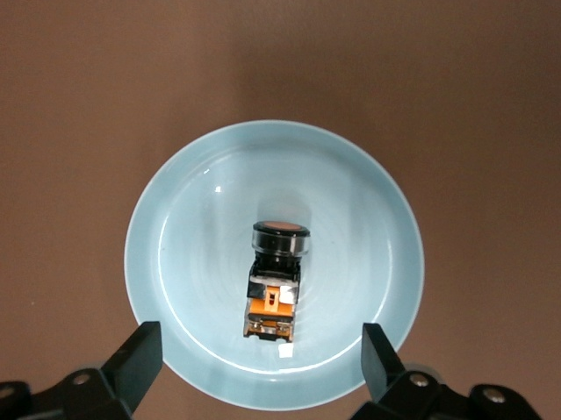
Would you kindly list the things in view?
A light blue plate, a black and orange switch, and two black gripper fingers
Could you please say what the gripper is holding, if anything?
Nothing
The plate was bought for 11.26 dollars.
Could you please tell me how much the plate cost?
11.26 dollars
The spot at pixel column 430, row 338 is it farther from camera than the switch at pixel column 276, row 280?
Yes.
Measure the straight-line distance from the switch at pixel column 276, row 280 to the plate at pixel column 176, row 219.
79 mm.
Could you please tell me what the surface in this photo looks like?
A plain brown surface
